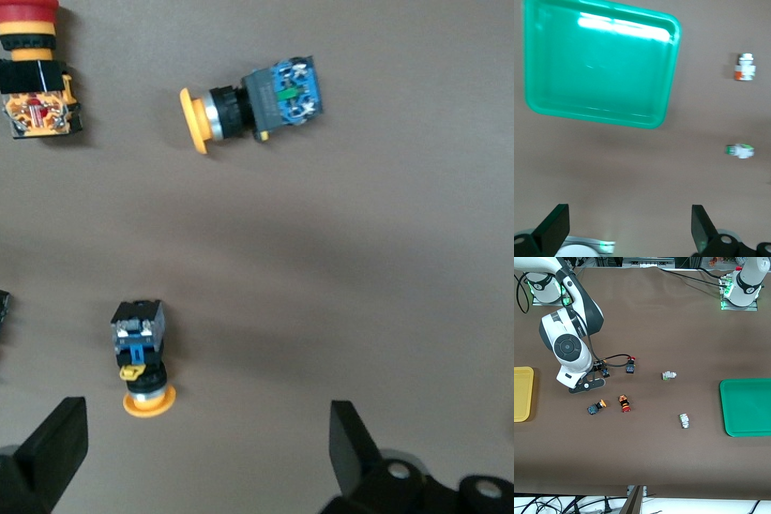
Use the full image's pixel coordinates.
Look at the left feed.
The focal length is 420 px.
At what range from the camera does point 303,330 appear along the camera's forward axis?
321 millimetres

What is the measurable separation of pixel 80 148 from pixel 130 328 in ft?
0.403

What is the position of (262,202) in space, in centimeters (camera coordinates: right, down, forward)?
(0.4, -3.8, 28.6)

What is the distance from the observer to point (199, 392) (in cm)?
33.2

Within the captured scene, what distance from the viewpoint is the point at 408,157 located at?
28.4 centimetres

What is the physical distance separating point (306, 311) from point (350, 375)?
0.069m

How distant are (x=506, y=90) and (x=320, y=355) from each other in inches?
8.81

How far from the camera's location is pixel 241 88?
23.8 cm

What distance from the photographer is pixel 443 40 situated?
0.860ft

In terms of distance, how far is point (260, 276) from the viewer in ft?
0.997

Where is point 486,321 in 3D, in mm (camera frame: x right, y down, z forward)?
(180, 51, 330)

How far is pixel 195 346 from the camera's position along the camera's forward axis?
1.045ft

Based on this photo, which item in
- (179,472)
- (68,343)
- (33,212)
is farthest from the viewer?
(179,472)

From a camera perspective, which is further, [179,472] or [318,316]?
[179,472]

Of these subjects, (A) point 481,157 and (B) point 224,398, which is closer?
(A) point 481,157

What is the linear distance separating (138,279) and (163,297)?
23mm

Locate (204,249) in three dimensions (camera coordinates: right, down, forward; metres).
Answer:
(-0.037, -0.005, 0.294)

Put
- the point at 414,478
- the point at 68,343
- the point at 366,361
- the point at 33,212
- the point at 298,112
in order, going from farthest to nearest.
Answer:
the point at 366,361 → the point at 68,343 → the point at 33,212 → the point at 298,112 → the point at 414,478

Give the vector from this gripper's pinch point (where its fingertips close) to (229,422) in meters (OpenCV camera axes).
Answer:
(-0.005, 0.078, 0.181)

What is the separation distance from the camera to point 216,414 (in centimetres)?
34.0

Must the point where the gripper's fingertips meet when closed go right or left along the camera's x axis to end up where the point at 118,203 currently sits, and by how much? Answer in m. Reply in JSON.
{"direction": "left", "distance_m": 0.077}

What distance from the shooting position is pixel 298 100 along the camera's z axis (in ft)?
0.784

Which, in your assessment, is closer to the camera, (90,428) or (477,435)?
(90,428)

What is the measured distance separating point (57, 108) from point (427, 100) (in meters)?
0.229

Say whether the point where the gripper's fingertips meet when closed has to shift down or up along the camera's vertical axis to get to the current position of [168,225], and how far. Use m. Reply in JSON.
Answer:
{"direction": "up", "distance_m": 0.082}

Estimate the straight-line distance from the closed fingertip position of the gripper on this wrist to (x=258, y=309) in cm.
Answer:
15.2

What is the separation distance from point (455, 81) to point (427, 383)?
23.0 centimetres
